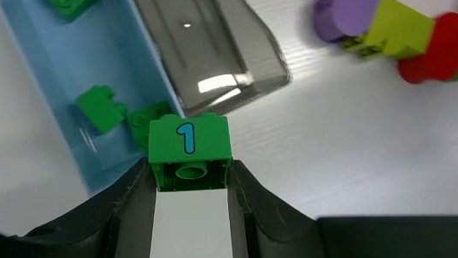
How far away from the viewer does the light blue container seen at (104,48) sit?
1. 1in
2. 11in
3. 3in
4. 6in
2. 11in
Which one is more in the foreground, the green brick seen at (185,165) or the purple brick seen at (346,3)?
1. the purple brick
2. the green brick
2. the green brick
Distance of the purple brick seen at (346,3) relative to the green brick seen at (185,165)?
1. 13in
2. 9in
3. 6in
2. 9in
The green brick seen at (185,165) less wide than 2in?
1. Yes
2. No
1. Yes
